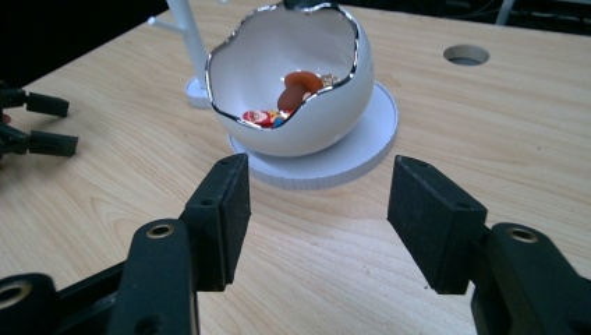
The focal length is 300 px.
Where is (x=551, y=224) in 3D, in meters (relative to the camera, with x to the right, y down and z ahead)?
(0.179, 0.039, 0.209)

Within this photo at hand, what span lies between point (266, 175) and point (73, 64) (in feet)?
1.478

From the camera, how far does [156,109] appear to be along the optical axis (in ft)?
1.219

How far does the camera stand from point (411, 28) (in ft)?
1.368

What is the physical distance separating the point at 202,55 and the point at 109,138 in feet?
0.474

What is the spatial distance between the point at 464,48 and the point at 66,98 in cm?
54.0

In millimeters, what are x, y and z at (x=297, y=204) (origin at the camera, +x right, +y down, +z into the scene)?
(3, 30, 250)

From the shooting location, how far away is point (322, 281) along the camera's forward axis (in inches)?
8.07

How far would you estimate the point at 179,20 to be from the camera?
11.87 inches

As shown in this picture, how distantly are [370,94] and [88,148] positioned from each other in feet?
1.023

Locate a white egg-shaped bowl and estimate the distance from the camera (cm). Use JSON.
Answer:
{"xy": [296, 90], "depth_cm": 27.5}

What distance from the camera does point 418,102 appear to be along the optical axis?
1.027ft

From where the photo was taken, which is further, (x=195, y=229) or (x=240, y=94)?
(x=240, y=94)

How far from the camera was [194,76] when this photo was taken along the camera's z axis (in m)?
0.412

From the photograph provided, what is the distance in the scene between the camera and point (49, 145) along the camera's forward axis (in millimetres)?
308

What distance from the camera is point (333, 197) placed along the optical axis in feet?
0.816

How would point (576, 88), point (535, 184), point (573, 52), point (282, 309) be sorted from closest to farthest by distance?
point (282, 309)
point (535, 184)
point (576, 88)
point (573, 52)

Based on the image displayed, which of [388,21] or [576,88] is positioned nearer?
[576,88]
